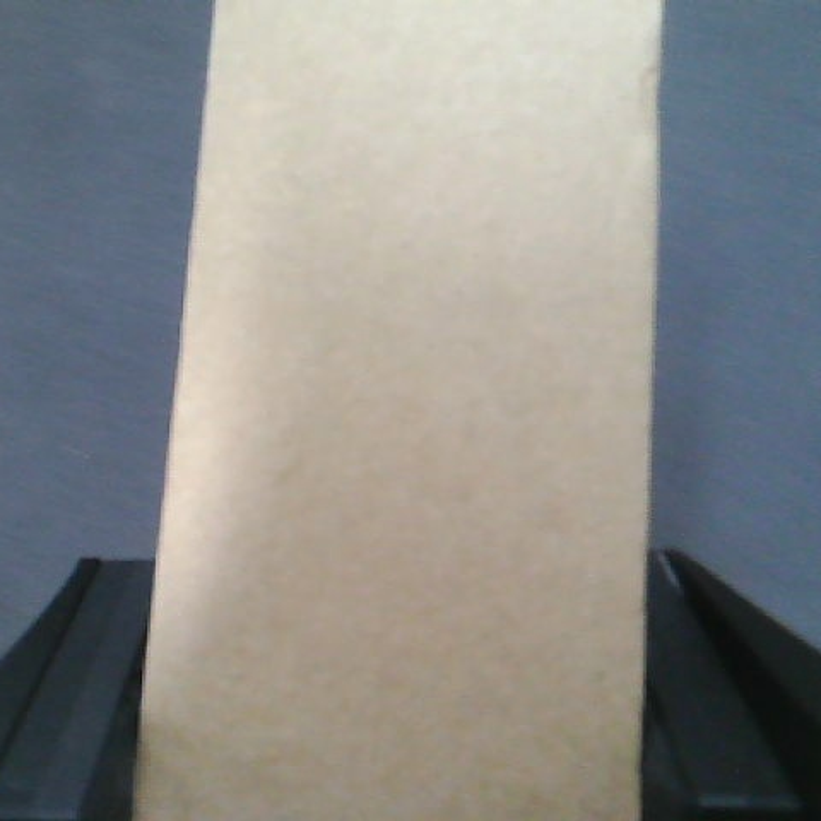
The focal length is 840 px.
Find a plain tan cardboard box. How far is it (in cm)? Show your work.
Pixel: (397, 614)
Edges: (176, 403), (646, 418)
Apparent size = sqrt((646 - 176)^2 + (418 - 403)^2) = 470 px
Actual size ≈ 4.7 cm
Depth = focal length * actual size / apparent size = 840 * 4.7 / 470 = 8.4 cm
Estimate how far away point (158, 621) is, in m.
0.09
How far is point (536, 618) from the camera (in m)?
0.08
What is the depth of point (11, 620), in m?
0.29
